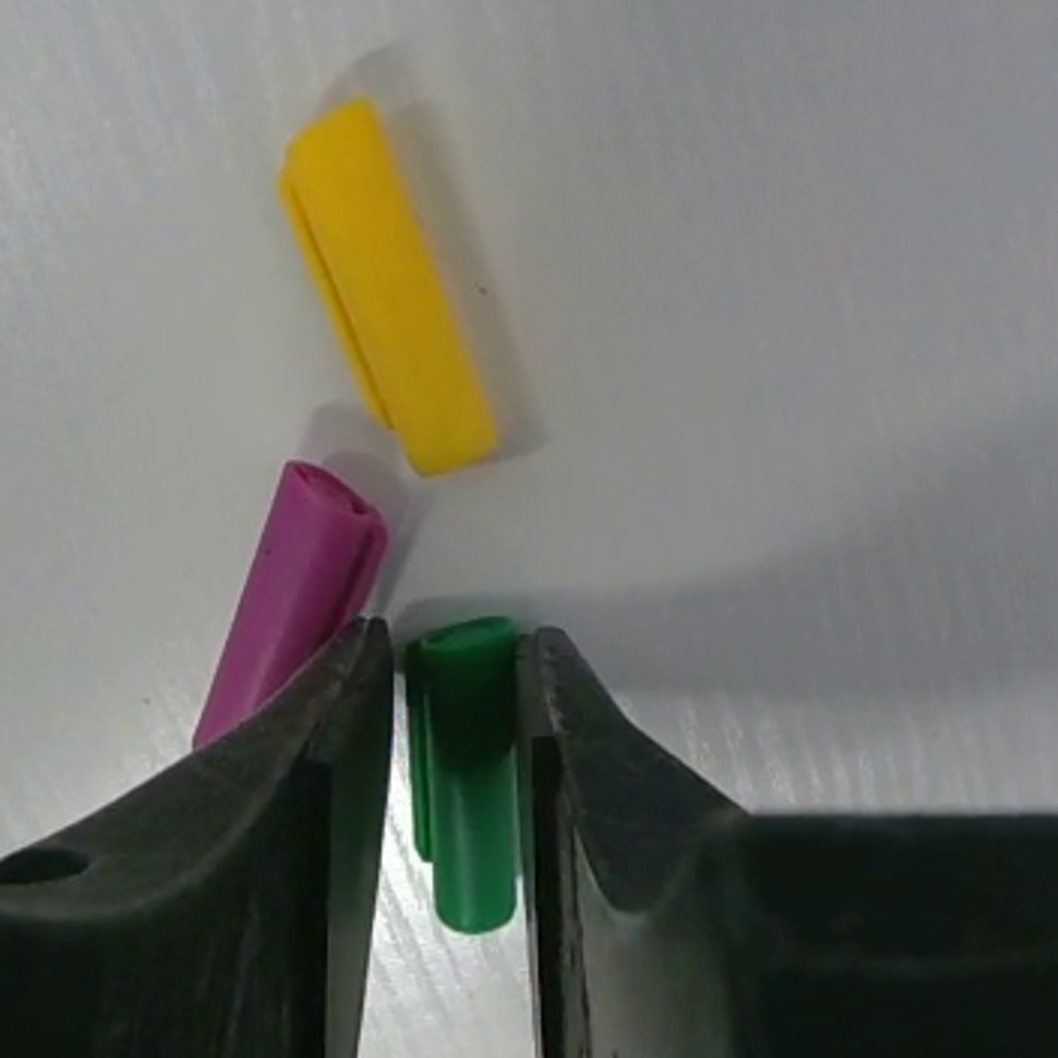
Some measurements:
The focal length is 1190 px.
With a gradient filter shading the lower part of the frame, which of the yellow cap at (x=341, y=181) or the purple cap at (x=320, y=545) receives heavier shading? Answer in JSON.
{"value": "the purple cap"}
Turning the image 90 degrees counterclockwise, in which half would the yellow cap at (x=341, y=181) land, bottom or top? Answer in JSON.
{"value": "bottom"}
